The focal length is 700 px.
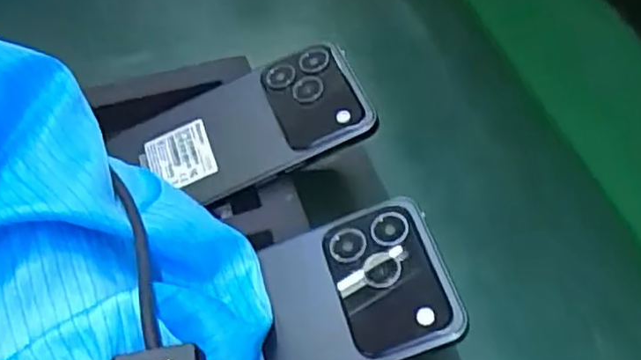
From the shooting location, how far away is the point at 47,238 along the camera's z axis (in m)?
0.29

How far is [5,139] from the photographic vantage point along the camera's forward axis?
291 mm

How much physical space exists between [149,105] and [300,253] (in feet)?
0.45

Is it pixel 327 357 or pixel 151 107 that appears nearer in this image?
pixel 327 357

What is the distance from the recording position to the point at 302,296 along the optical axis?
31.2cm

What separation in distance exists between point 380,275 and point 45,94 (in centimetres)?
16.5

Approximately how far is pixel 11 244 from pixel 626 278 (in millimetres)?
296

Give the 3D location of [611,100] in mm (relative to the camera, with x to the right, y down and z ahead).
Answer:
(233, -63, 558)

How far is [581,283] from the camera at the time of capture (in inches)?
14.25

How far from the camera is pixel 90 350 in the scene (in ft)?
0.82

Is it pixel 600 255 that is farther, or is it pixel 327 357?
pixel 600 255

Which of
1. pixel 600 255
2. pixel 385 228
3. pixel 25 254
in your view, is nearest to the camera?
pixel 25 254

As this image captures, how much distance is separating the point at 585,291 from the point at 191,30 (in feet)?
1.06

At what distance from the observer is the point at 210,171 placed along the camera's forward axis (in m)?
0.37

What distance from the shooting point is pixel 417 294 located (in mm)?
296

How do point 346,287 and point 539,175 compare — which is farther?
point 539,175

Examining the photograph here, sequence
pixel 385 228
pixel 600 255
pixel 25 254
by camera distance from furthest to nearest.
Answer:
pixel 600 255 → pixel 385 228 → pixel 25 254

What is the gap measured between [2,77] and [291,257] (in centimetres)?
14.7

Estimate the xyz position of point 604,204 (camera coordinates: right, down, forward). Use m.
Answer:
(0.153, 0.013, 0.376)

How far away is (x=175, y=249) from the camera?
302mm

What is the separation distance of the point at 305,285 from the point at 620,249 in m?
0.17

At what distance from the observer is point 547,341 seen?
0.35 metres

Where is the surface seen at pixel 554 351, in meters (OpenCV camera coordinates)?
(0.116, 0.085, 0.345)
